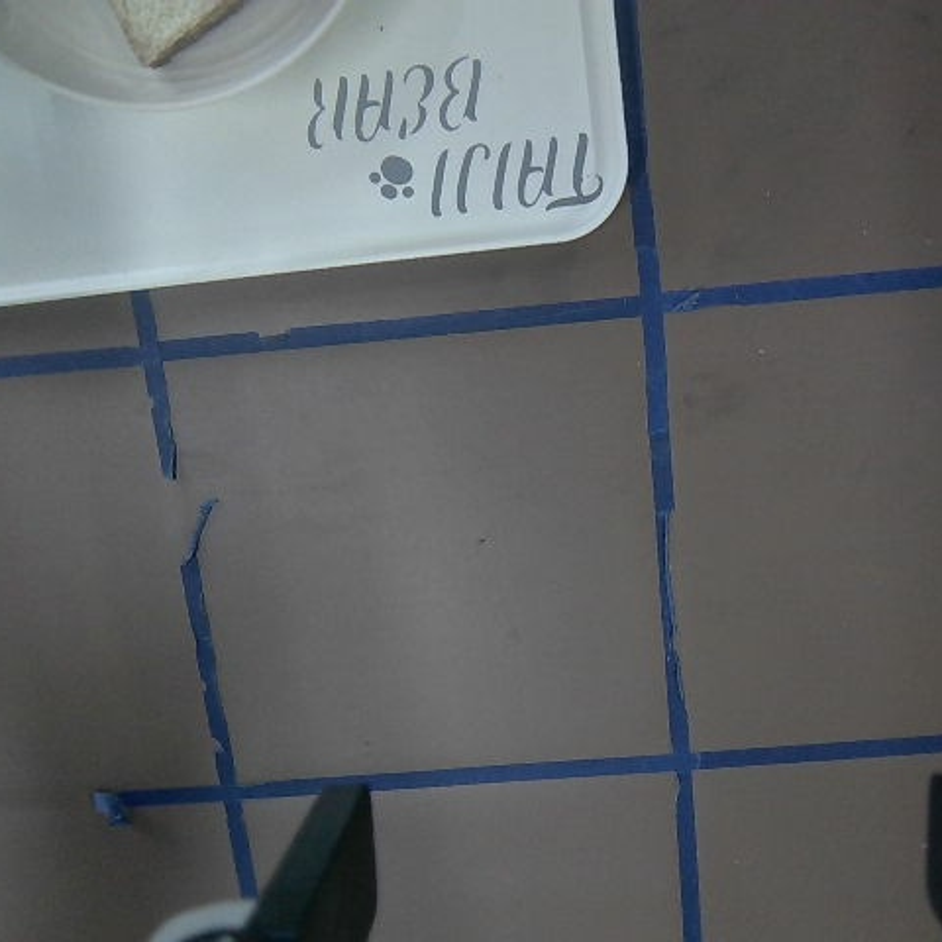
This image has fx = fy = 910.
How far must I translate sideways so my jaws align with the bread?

Left by 20.2 cm

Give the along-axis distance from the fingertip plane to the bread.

28.0 cm

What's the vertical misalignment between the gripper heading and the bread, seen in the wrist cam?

Up by 23.0 cm

